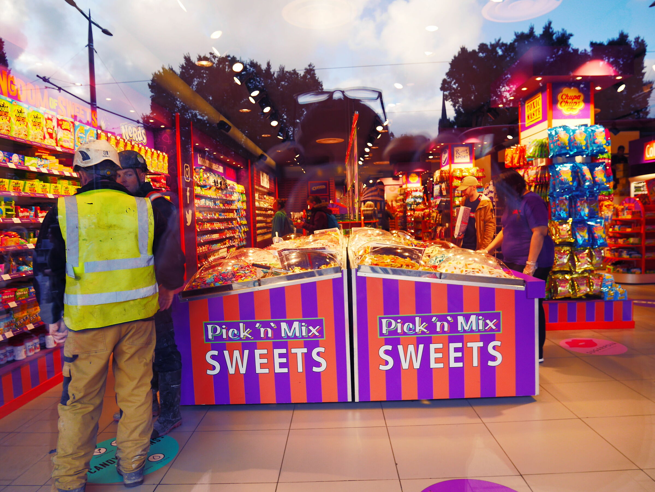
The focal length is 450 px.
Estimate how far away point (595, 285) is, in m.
4.85
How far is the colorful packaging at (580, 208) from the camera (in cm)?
481.7
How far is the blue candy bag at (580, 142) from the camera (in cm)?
488.2
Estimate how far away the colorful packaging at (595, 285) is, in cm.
489.6
